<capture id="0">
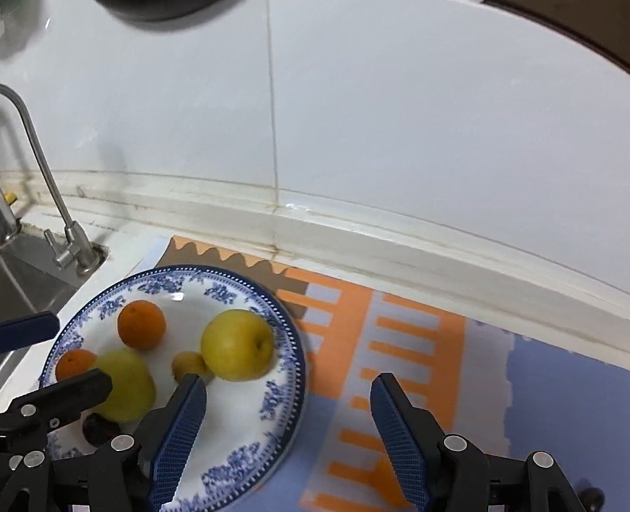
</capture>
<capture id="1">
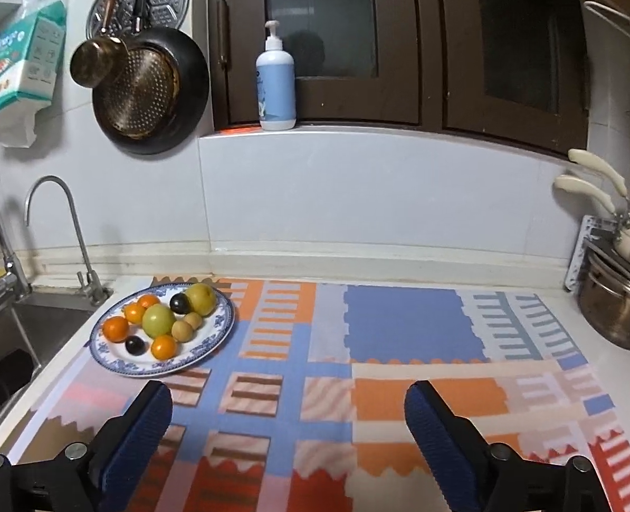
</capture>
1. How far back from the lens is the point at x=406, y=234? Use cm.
The camera is 53.3 cm from the point at x=406, y=234.
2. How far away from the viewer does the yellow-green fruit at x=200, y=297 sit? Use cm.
That's 42.4 cm.
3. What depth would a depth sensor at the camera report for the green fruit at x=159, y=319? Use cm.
Depth: 38.0 cm.
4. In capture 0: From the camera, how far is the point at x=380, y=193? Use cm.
Approximately 26.4 cm.
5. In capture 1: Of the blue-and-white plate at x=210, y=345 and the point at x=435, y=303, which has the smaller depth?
The blue-and-white plate at x=210, y=345 is in front.
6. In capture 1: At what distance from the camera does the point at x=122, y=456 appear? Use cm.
Its depth is about 6.2 cm.
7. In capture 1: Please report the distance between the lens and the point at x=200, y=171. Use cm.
I'd say 50.3 cm.
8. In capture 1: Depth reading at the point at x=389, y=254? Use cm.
Around 53.9 cm.
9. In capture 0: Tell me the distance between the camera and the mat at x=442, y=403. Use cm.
Somewhere near 20.4 cm.
